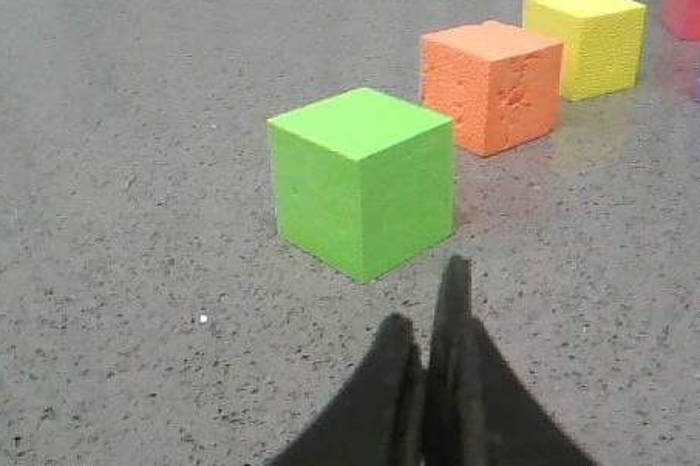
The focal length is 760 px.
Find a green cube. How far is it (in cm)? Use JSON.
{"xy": [362, 156], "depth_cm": 30.6}
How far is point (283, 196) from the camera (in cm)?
34.9
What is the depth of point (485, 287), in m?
0.331
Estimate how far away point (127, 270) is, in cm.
34.0
